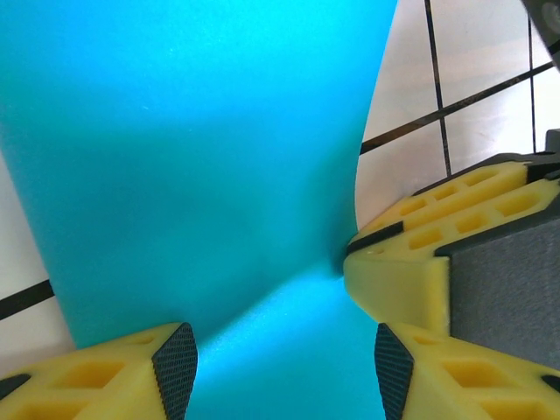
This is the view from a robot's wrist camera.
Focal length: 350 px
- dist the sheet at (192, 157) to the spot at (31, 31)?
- The direct distance between the sheet at (192, 157) and the spot at (31, 31) works out to 4.0cm.
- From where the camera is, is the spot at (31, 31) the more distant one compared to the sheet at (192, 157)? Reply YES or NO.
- NO
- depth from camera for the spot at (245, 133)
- Seen from the camera, the spot at (245, 133) lies at a depth of 9.5cm.
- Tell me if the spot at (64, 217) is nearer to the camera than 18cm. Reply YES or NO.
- YES
